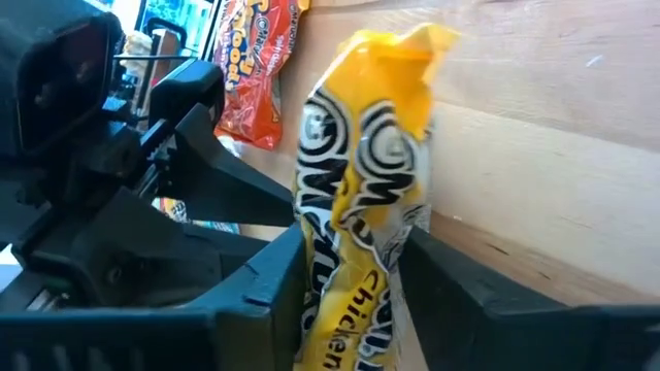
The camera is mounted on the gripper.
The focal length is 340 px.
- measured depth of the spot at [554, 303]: 6.1 cm
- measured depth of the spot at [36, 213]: 12.6 cm
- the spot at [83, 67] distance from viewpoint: 11.6 cm
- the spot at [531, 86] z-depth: 11.2 cm
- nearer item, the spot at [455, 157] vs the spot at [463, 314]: the spot at [463, 314]
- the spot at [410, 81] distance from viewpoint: 7.7 cm
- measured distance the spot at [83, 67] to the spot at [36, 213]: 5.9 cm
